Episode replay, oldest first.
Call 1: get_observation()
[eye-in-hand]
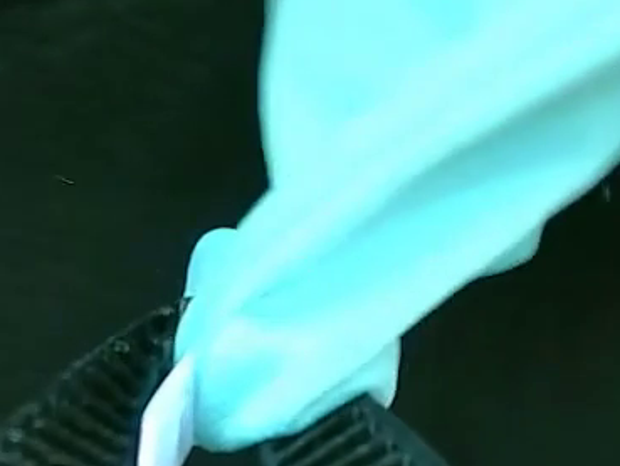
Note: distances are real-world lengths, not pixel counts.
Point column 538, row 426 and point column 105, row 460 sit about 0.194 m from each other.
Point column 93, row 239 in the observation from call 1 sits 0.222 m from the camera.
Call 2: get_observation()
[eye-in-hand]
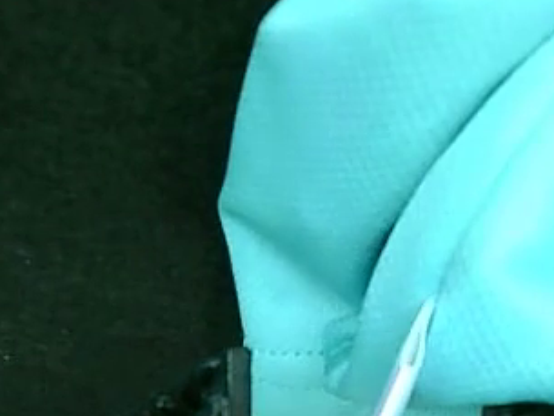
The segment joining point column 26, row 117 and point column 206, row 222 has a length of 0.036 m.
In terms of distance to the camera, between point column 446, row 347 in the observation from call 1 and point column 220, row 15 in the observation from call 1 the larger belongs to point column 446, row 347 in the observation from call 1.
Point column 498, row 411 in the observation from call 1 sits 0.253 m from the camera.
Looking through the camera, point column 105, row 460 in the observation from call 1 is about 0.093 m away.
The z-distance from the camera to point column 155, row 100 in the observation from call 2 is 0.147 m.
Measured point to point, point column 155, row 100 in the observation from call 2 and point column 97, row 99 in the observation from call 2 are 0.010 m apart.
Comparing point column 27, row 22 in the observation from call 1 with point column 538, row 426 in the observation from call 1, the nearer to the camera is point column 27, row 22 in the observation from call 1.
